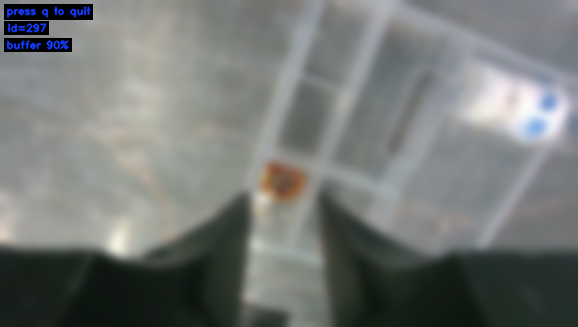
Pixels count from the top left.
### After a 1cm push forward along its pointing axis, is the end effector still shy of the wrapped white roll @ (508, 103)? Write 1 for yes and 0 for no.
1

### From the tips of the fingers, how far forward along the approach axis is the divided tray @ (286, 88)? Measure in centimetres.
5.9cm.

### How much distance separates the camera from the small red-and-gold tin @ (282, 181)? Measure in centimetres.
18.1cm.

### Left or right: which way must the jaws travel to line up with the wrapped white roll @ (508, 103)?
Right.

